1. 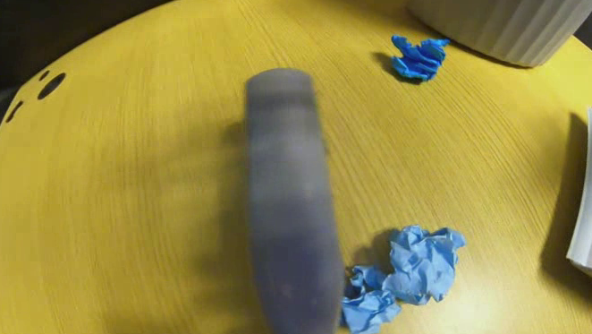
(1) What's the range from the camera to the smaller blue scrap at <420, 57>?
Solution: ~0.194 metres
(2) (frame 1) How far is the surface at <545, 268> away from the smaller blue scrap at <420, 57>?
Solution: ~0.199 metres
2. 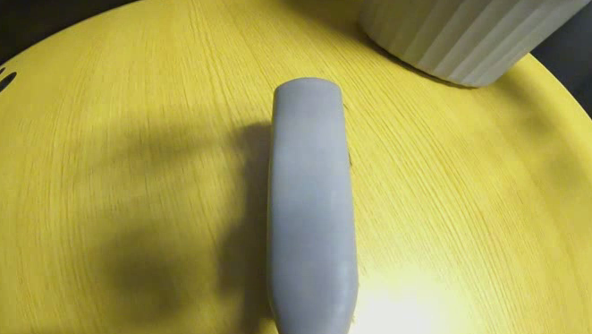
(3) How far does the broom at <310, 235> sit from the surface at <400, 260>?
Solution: ~0.096 metres
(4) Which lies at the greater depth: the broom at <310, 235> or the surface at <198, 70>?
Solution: the surface at <198, 70>
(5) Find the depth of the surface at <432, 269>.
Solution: ~0.151 metres
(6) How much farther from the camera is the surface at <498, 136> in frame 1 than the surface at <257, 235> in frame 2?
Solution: 0.032 metres
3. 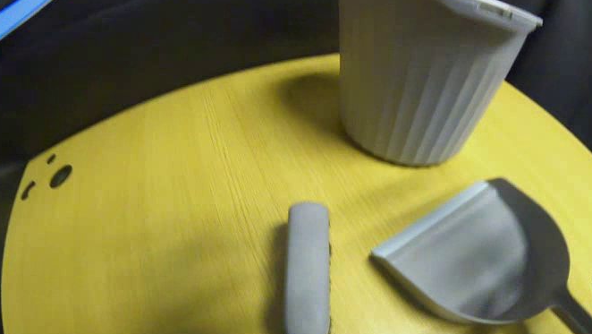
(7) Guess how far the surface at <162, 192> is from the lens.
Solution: ~0.288 metres
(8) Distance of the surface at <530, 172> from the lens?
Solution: ~0.285 metres
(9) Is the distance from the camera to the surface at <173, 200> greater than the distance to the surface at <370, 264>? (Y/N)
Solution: Y
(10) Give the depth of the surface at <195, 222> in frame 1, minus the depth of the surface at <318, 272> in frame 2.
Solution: 0.077 metres
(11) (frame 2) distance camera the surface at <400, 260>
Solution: ~0.152 metres
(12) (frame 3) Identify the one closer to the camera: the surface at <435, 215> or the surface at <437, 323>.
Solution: the surface at <437, 323>
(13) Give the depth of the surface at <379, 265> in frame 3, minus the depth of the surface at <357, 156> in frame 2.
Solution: 0.039 metres
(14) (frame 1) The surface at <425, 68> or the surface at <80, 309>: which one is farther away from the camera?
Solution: the surface at <425, 68>
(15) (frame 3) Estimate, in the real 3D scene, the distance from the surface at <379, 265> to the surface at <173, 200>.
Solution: ~0.218 metres
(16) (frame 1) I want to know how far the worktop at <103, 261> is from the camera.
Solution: ~0.146 metres
